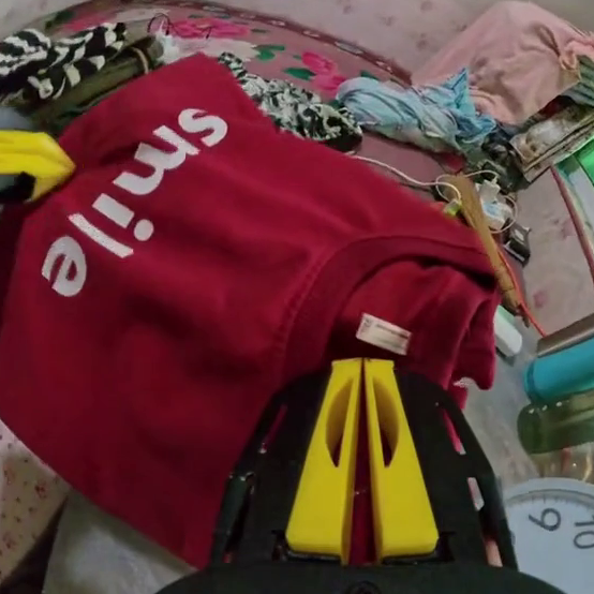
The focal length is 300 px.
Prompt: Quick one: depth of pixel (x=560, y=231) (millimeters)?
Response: approximately 811 millimeters

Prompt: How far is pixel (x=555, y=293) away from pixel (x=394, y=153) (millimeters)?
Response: approximately 707 millimeters

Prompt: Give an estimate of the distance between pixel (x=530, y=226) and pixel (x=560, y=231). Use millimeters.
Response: approximately 208 millimeters

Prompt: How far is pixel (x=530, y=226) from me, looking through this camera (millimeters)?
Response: approximately 1011 millimeters

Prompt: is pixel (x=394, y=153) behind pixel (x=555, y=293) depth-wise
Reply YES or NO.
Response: YES

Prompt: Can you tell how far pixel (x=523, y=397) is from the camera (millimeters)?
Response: approximately 400 millimeters

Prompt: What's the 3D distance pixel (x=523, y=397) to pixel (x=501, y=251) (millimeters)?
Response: approximately 664 millimeters

